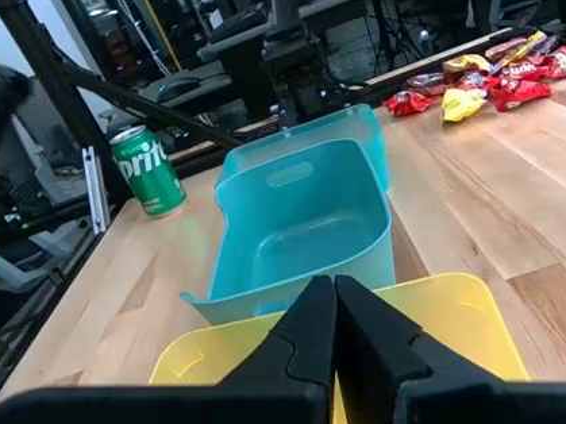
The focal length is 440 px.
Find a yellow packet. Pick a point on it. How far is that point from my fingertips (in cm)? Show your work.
Where the fingertips would meet: pixel (338, 292), depth ≈ 10.9 cm
Yellow packet: pixel (464, 101), depth ≈ 54.4 cm
Forward = object depth - fingertip depth = 54.4 - 10.9 = 43.5 cm
Right of the fingertips ≈ 19.9 cm
Down from the fingertips ≈ -16.3 cm
Total distance = √(forward² + right² + down²) = √(43.5² + 19.9² + (-16.3)²) = 50.5 cm
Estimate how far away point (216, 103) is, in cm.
116.3
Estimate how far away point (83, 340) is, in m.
0.428
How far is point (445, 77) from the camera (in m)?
0.647
